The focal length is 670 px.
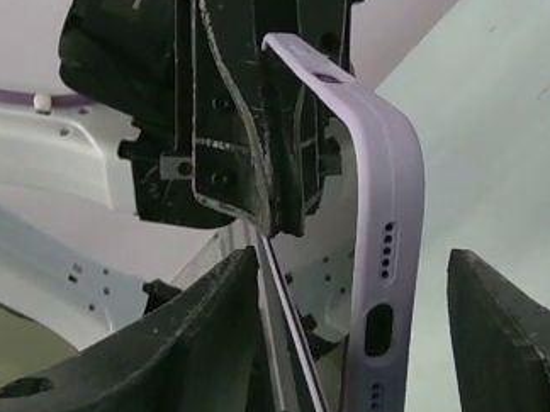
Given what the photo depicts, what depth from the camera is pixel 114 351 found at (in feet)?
0.302

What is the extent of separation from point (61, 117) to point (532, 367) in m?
0.359

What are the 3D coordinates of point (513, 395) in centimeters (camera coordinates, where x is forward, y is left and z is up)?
(8.4, -3.1, -2.5)

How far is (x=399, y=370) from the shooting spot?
12.3cm

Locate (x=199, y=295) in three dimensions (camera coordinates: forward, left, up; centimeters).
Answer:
(11.6, 1.3, -1.5)

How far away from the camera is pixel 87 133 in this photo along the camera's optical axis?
391 mm

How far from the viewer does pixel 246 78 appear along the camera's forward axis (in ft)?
0.778

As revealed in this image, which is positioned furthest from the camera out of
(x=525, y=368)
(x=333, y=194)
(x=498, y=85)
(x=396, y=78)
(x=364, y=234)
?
(x=396, y=78)

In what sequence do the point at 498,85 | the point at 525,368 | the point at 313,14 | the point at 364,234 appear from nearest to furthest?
the point at 525,368
the point at 364,234
the point at 313,14
the point at 498,85

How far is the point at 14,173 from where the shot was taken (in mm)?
415

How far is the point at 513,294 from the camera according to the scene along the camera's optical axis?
0.360 ft

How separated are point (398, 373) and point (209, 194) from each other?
0.541 ft

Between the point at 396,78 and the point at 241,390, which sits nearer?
the point at 241,390

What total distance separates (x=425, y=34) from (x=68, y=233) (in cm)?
52.7

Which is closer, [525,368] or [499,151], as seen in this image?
[525,368]

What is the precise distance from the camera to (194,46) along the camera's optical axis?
26.8cm

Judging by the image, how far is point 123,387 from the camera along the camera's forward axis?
7.7cm

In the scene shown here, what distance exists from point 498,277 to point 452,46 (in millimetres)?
640

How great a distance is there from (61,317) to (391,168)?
0.470 m

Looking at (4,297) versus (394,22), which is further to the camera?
(394,22)

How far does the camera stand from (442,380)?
469mm

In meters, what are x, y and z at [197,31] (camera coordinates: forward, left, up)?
(0.266, 0.030, 0.069)

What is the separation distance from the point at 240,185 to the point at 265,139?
44 mm
